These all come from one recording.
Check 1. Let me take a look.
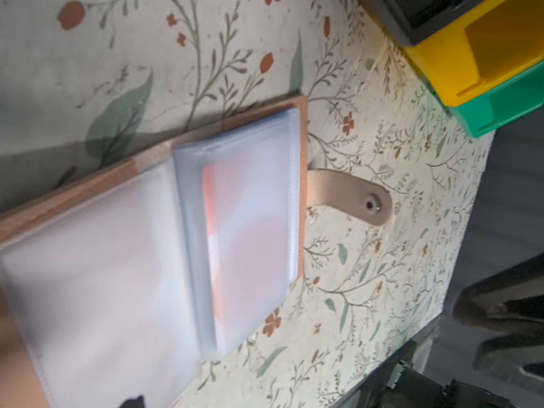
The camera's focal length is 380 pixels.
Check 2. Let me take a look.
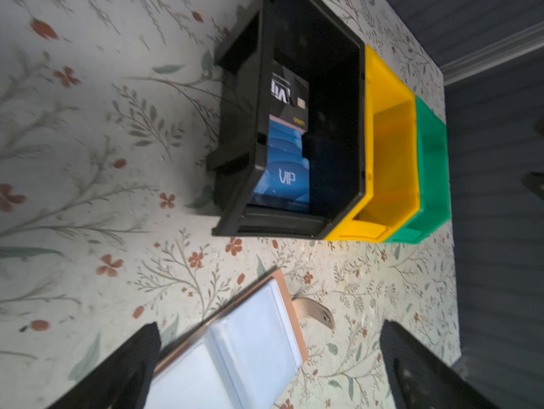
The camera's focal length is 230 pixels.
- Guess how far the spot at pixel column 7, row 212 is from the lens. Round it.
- approximately 12 cm
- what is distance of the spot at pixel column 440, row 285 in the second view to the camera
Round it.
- approximately 53 cm
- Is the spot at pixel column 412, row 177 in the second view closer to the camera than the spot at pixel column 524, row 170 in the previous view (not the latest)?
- yes
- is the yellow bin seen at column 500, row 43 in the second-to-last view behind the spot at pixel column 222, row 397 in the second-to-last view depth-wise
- yes
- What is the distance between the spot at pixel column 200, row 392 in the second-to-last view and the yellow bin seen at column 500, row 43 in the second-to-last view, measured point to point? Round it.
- approximately 30 cm
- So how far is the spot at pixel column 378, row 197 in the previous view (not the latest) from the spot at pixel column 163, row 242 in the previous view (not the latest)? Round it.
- approximately 11 cm
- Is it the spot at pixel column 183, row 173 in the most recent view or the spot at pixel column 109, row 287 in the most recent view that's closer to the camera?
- the spot at pixel column 109, row 287 in the most recent view
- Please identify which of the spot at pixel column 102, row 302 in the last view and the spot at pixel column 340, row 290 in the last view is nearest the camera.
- the spot at pixel column 102, row 302 in the last view
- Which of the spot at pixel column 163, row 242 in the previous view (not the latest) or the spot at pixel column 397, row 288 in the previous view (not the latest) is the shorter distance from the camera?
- the spot at pixel column 163, row 242 in the previous view (not the latest)
